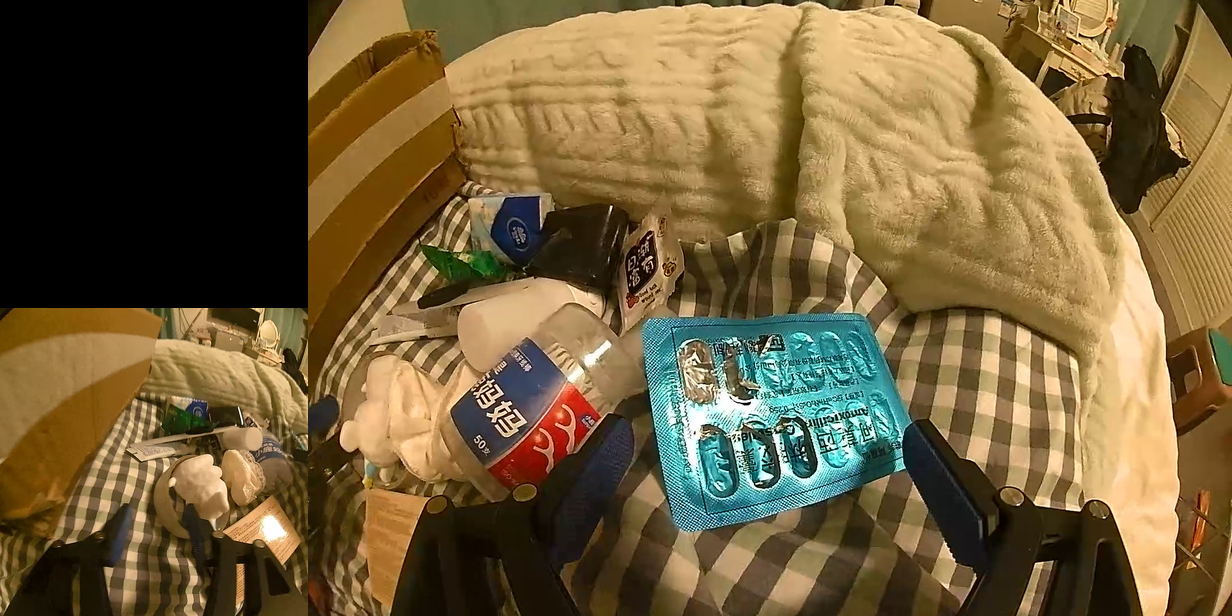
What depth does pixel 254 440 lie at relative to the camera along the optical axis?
15.3cm

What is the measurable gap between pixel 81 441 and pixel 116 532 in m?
0.064

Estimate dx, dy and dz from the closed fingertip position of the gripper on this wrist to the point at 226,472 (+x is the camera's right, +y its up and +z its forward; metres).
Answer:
(0.070, 0.031, 0.005)

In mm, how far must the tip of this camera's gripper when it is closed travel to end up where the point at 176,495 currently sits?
21

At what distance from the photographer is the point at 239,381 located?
21.5 centimetres

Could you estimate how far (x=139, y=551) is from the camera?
103 mm

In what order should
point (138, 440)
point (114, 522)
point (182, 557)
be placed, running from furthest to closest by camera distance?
point (138, 440) → point (182, 557) → point (114, 522)

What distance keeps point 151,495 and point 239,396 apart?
0.243 metres

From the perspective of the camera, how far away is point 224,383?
0.722ft

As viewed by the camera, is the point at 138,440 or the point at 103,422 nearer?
the point at 103,422

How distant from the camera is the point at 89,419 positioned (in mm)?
91

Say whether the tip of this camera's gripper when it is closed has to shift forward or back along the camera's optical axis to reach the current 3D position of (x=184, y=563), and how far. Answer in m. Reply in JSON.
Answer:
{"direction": "back", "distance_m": 0.028}

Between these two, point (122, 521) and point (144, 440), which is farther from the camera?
point (144, 440)

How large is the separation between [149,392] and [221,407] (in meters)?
0.132

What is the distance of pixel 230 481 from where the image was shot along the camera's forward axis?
13.0cm

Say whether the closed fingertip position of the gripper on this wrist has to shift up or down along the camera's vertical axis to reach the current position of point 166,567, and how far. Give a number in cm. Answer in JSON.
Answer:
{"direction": "down", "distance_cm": 4.3}

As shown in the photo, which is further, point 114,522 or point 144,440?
point 144,440

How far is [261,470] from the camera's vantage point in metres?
0.130

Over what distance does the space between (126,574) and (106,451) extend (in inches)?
4.77

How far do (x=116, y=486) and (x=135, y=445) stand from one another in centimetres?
7.1

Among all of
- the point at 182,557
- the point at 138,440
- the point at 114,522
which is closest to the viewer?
the point at 114,522

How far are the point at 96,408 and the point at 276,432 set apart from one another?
313mm

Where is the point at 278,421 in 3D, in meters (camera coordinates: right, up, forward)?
(0.253, 0.088, 0.207)

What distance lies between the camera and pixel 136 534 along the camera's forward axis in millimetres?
111

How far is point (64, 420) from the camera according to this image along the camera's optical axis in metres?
0.063

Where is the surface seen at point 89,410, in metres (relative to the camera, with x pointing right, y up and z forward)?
(-0.042, 0.034, 0.086)

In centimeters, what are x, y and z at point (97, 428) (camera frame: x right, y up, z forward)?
(-4.6, 2.8, 11.1)
